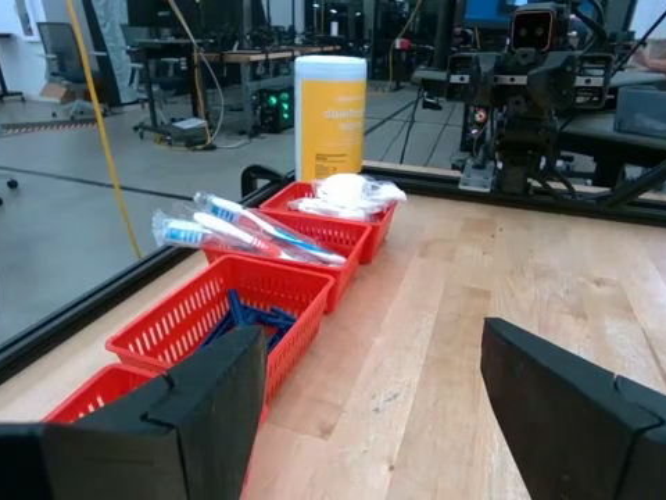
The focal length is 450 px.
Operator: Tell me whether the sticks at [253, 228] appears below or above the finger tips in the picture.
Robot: above
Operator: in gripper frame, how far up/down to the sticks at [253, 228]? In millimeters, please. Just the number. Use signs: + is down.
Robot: 82
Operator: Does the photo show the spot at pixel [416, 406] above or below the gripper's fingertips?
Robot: below
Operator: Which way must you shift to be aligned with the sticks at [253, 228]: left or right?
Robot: left
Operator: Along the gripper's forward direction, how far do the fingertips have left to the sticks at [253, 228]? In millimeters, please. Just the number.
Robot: 364
